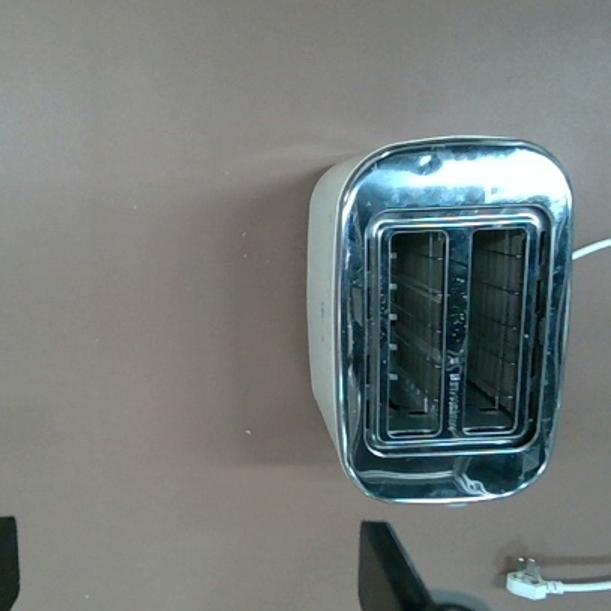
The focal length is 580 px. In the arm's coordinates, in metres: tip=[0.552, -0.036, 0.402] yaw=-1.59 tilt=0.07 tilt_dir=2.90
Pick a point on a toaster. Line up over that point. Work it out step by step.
Toaster: pixel (440, 237)
Where the gripper would land: (223, 306)
Gap right in the picture: about 0.148 m
Gap up in the picture: about 0.071 m
Picture right, in the arm's axes = (cos(yaw), sin(yaw)) = (cos(-1.59), sin(-1.59)) = (-0.019, -1.000)
Picture up, in the arm's axes = (-sin(yaw), cos(yaw)) = (1.000, -0.019)
Move = gap right * picture right + gap up * picture up = 0.148 * (-0.019, -1.000) + 0.071 * (1.000, -0.019) = (0.068, -0.149) m
Goal = tip + move = (0.552, -0.036) + (0.068, -0.149) = (0.620, -0.185) m
Length of the move = sqrt(0.068^2 + (-0.149)^2) = 0.164 m
Lined up to begin with (within 0.02 m)? 0.164 >= 0.02, so no
